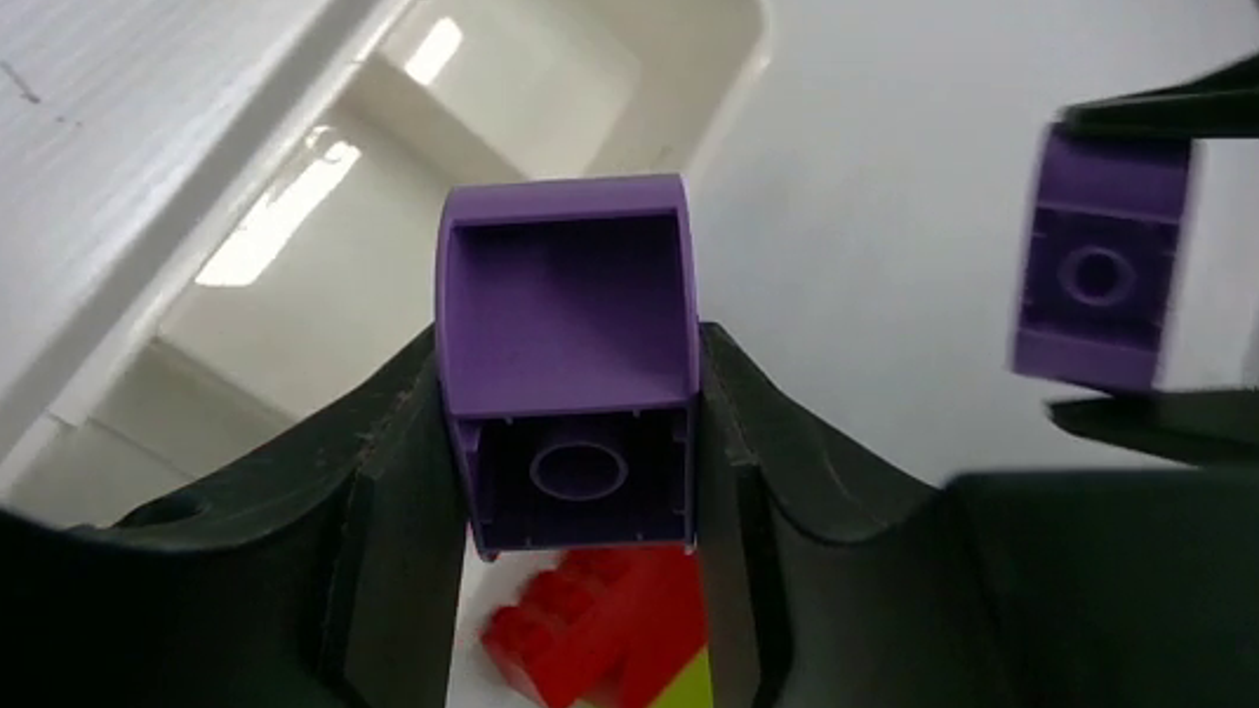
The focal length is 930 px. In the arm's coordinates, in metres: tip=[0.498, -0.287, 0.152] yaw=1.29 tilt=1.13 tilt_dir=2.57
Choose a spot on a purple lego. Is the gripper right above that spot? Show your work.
Purple lego: pixel (563, 278)
Where the gripper would land: (581, 336)
Offset right in the picture ≈ -0.013 m
Offset up in the picture ≈ 0.007 m
Picture right, in the arm's axes = (cos(yaw), sin(yaw)) = (cos(1.29), sin(1.29)) = (0.277, 0.961)
Picture up, in the arm's axes = (-sin(yaw), cos(yaw)) = (-0.961, 0.277)
Move = offset right · picture right + offset up · picture up = -0.013 · (0.277, 0.961) + 0.007 · (-0.961, 0.277) = (-0.010, -0.011) m
Goal = tip + move = (0.498, -0.287) + (-0.010, -0.011) = (0.488, -0.298) m
Distance to move = √((-0.010)² + (-0.011)²) = 0.015 m
Lined up (within 0.02 m)? 0.015 < 0.02, so yes
